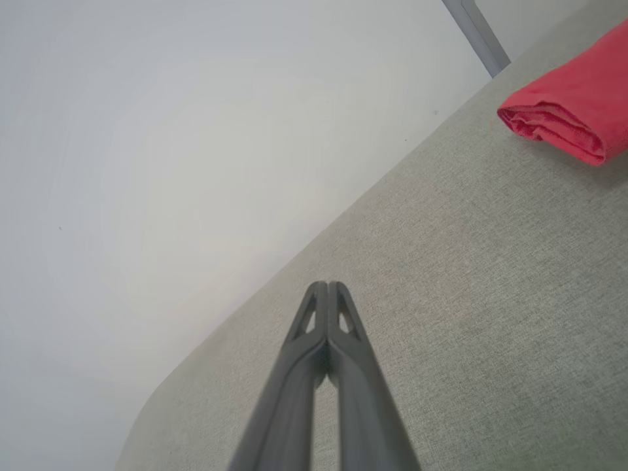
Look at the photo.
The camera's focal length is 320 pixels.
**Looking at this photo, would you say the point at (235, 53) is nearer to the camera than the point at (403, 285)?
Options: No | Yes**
No

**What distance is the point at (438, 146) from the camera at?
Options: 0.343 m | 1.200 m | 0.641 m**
0.343 m

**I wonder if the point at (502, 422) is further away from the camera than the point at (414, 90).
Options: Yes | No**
No

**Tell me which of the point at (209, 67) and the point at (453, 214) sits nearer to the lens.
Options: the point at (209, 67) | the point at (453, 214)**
the point at (453, 214)

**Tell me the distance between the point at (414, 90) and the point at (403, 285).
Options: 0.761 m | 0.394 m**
0.394 m

